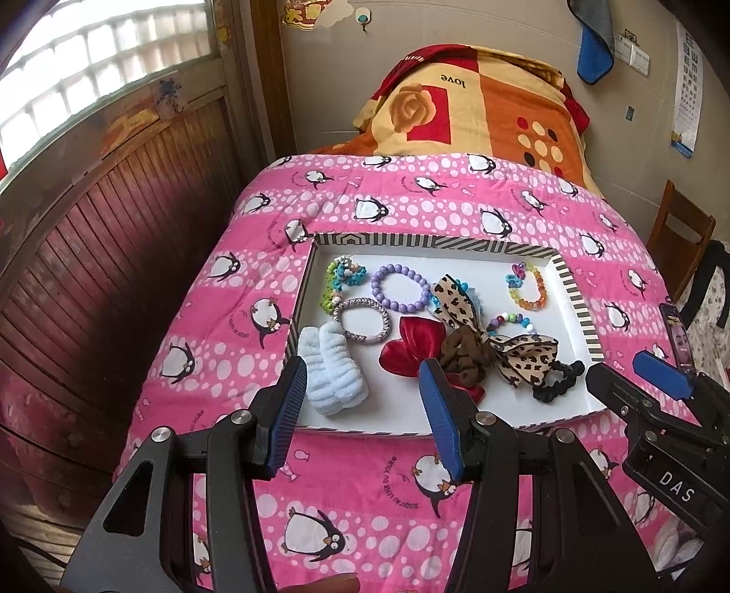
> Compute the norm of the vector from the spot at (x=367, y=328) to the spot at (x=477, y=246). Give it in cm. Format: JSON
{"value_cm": 17.6}
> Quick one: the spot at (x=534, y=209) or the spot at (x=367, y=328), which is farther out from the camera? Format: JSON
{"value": "spot at (x=534, y=209)"}
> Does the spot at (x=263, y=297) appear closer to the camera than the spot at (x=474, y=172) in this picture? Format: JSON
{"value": true}
